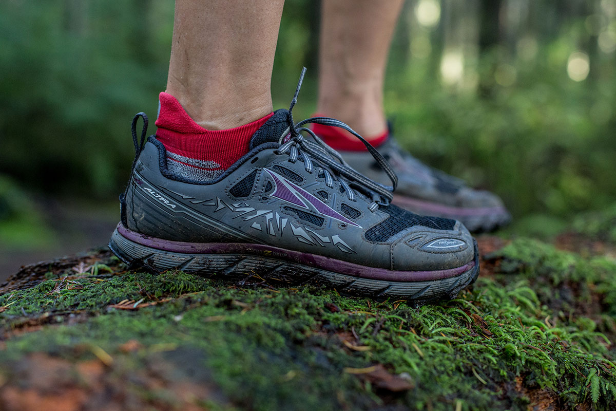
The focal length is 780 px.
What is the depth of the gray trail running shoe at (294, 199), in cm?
55.4
